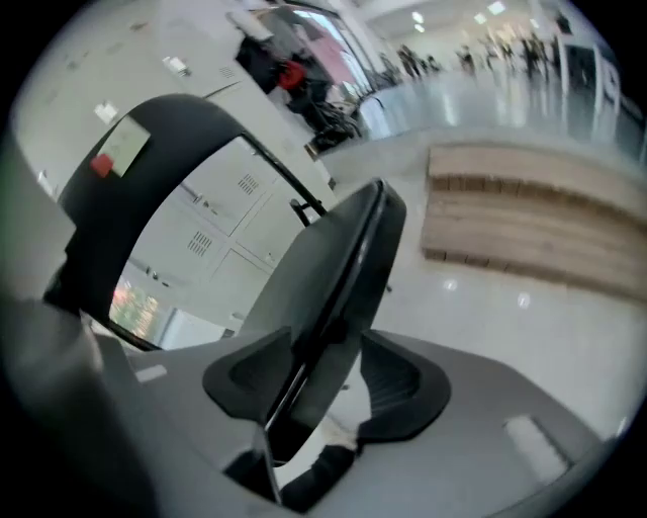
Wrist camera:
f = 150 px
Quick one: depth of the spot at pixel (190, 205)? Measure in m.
0.38
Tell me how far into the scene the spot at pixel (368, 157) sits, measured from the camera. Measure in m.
1.01
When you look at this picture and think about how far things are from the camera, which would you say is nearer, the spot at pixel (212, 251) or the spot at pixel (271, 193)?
spot at pixel (212, 251)
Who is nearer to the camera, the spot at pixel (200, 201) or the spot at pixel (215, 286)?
spot at pixel (200, 201)
